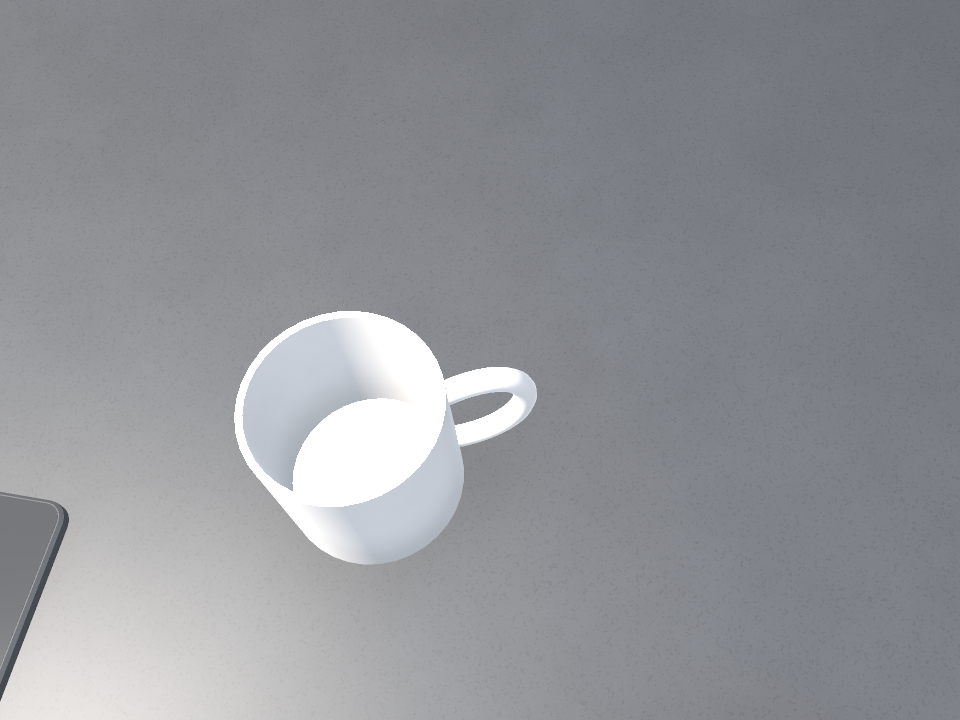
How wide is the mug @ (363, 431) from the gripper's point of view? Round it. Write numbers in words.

ten centimetres

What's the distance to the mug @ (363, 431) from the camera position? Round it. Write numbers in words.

forty-four centimetres

